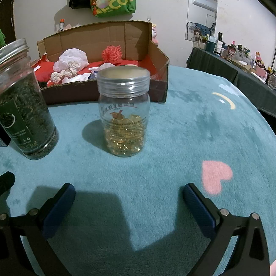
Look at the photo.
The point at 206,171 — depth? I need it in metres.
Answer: Roughly 0.121 metres from the viewpoint.
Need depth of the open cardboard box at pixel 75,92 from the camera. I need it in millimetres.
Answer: I'd estimate 173 millimetres.
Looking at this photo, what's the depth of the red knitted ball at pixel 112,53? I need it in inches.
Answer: Maybe 11.0 inches.
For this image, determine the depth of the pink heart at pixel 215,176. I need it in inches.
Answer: The camera is 4.6 inches from the pink heart at pixel 215,176.
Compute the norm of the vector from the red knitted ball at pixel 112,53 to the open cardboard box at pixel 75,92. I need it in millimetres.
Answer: Straight line: 186 millimetres.
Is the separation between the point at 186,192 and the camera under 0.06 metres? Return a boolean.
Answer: false
